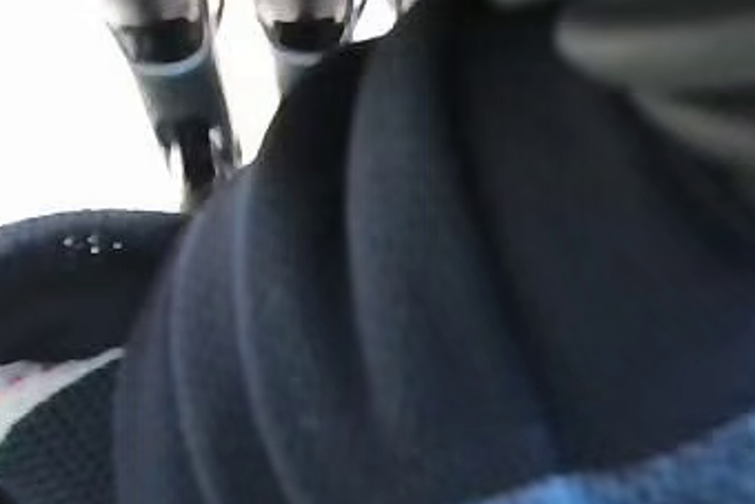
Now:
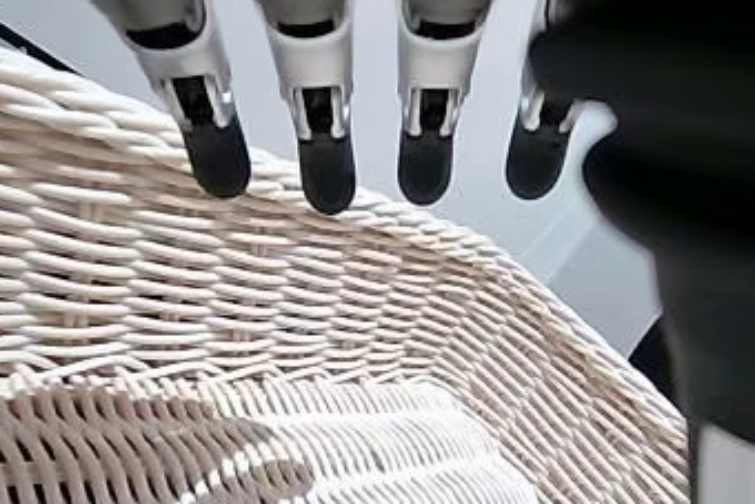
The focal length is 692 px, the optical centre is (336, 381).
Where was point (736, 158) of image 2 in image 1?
on the gripper
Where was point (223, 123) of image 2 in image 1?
moved
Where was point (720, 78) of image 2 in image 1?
on the gripper
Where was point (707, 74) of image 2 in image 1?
on the gripper
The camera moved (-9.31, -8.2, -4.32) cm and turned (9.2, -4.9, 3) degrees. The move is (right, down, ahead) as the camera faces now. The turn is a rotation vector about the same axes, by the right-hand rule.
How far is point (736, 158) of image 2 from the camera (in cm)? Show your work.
Same point in image 1: it moves with the camera, so can't triangulate
Estimated depth ≈ 5.1 cm
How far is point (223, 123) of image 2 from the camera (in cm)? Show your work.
Same point in image 1: it moved, so can't triangulate
Estimated depth ≈ 13.6 cm
